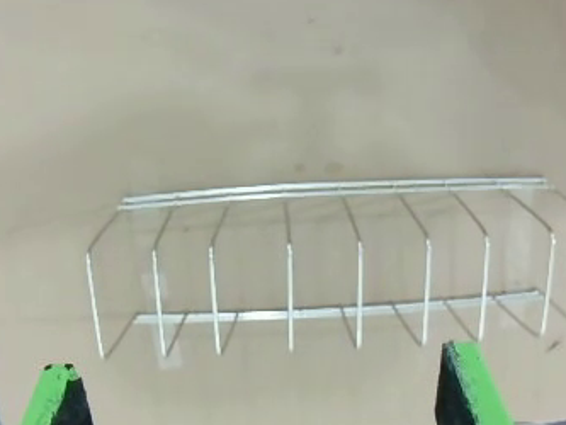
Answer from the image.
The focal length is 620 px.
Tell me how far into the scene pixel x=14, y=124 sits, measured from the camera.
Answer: roughly 41.8 centimeters
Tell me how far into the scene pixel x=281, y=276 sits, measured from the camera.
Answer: roughly 44.1 centimeters
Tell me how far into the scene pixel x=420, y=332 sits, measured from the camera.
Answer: roughly 44.8 centimeters
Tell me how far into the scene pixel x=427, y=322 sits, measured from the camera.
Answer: roughly 44.6 centimeters
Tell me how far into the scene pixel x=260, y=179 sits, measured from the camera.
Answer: roughly 42.5 centimeters
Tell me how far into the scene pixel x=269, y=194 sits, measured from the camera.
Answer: roughly 42.4 centimeters
